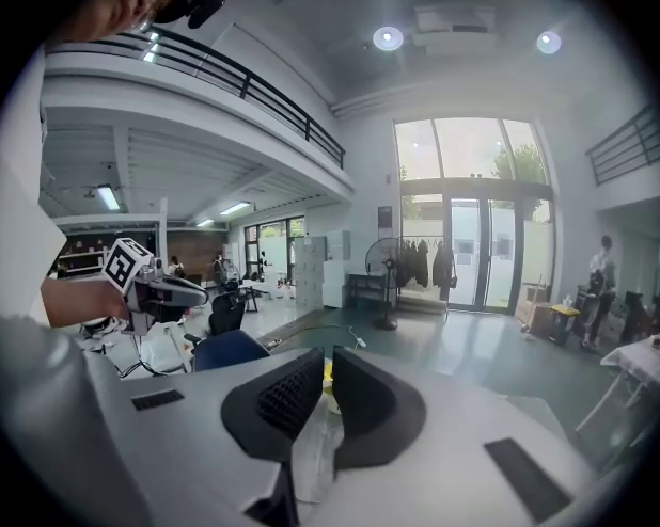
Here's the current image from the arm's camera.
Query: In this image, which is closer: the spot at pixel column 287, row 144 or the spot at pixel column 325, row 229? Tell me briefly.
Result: Going with the spot at pixel column 287, row 144.
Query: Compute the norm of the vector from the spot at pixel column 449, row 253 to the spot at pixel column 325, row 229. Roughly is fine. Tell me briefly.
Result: Roughly 2.8 meters.
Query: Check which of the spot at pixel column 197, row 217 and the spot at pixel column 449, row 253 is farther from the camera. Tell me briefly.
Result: The spot at pixel column 197, row 217 is deeper.
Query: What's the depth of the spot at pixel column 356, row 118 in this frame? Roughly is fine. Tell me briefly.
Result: It's about 3.3 meters away.
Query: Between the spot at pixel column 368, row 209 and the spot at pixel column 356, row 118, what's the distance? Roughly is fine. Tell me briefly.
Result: Close to 2.5 meters.
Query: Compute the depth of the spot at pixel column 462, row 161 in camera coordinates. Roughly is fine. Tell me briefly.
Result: Its depth is about 2.5 meters.
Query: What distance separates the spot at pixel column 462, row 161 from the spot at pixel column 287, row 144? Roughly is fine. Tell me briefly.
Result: Somewhere around 3.5 meters.
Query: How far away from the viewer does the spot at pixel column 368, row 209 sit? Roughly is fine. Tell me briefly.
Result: Estimated at 3.4 meters.
